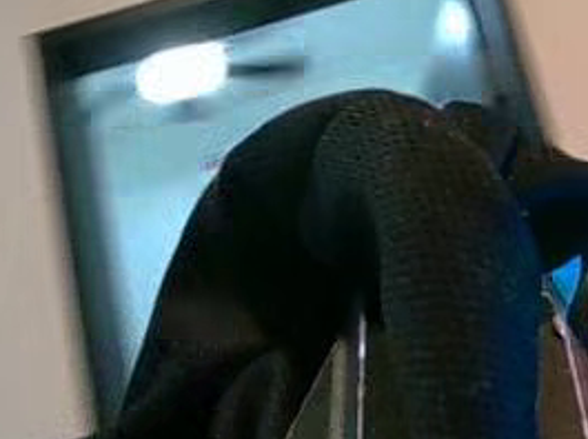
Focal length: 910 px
From the camera, how far is pixel (518, 287), in inches? Use a full sentence. Answer: Measured from the camera, pixel (518, 287) is 2.8 inches away.
Pixel (376, 185): more than 1 inch from the lens or not? Reply YES or NO. Answer: YES
What's the range from the camera to pixel (502, 313), in inches? Use a full sentence. Answer: From the lens, pixel (502, 313) is about 2.8 inches away.
How far back from the lens is pixel (438, 194), in inches? Use a full sentence. Answer: The distance between the camera and pixel (438, 194) comes out to 3.0 inches.
Give me the range from the camera to pixel (438, 287). Give it in inches. Use a full sentence. Answer: From the viewpoint of this photo, pixel (438, 287) is 2.8 inches away.
distance from pixel (376, 185) to pixel (518, 287), in inches? Use a full sentence. Answer: Pixel (376, 185) and pixel (518, 287) are 0.6 inches apart.
